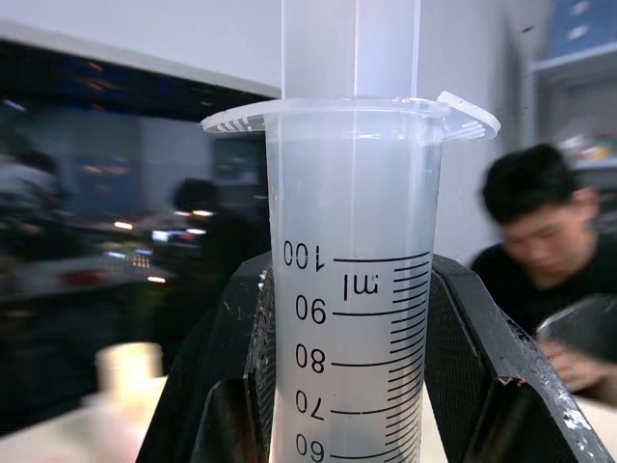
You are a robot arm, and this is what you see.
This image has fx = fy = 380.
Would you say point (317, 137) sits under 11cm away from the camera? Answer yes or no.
yes
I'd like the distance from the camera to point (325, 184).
7.0cm
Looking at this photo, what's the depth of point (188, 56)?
87.6cm
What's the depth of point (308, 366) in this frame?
7.7cm
